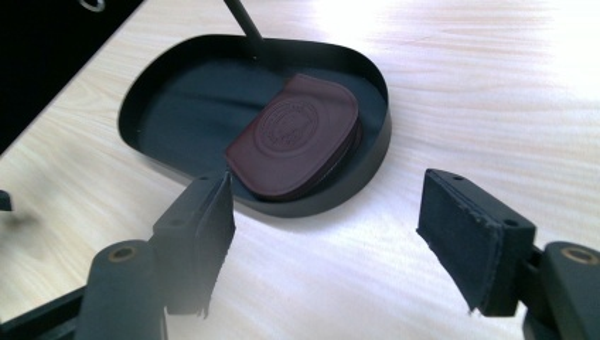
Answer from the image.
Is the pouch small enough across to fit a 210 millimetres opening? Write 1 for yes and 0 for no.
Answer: 1
